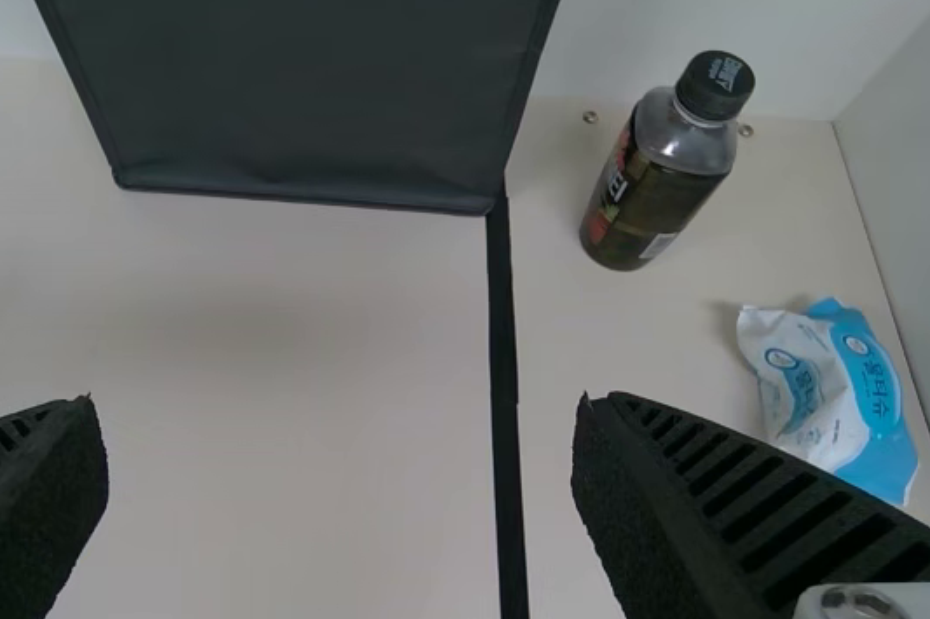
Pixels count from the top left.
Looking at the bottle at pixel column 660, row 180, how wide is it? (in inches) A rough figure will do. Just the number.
3

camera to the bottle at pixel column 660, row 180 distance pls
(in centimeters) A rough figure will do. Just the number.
43

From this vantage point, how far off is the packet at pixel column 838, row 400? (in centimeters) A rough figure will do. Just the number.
42

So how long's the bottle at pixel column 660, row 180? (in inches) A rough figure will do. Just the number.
6

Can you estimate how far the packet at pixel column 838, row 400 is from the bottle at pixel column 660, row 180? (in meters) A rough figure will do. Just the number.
0.18

